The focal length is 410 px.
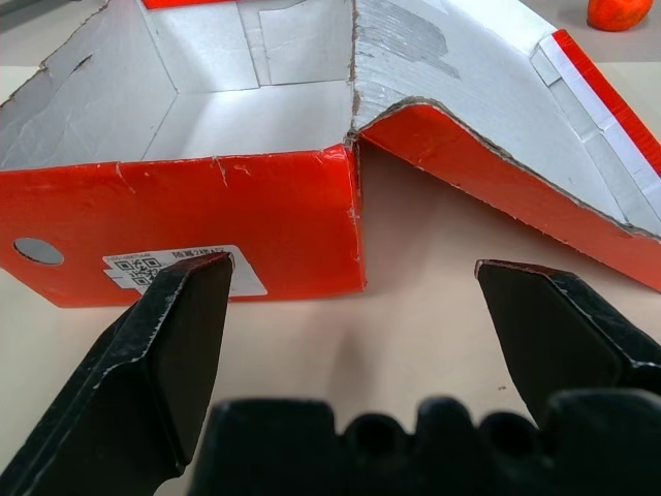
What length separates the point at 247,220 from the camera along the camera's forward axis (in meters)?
0.13

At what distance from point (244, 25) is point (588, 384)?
0.30 meters

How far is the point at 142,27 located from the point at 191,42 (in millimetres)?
33

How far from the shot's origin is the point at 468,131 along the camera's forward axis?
0.11m

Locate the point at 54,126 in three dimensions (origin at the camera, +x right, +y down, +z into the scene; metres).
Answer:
(-0.128, -0.057, 0.190)

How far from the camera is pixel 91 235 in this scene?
0.14 meters

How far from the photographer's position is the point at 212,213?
5.06 inches

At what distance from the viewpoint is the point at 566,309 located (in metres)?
0.07

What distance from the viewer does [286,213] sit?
0.13 meters

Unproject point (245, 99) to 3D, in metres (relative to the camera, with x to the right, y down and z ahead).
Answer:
(-0.061, -0.112, 0.308)

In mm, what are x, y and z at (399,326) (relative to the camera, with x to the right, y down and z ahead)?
(28, 30, 157)

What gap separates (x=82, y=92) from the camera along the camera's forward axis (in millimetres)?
212

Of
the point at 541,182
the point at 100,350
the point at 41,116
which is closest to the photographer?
the point at 100,350

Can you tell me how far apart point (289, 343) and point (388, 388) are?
0.04m

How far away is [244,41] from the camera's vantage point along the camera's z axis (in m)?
0.29

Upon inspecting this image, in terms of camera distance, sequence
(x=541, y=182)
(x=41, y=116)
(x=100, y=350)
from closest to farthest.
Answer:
(x=100, y=350)
(x=541, y=182)
(x=41, y=116)

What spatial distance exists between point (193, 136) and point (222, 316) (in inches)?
8.63

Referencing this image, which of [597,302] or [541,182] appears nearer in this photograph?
[597,302]

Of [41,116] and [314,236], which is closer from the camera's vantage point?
[314,236]

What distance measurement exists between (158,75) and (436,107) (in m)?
0.26

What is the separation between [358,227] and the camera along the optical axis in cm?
13.5

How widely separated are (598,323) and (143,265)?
142 millimetres

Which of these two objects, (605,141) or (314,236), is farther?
(605,141)
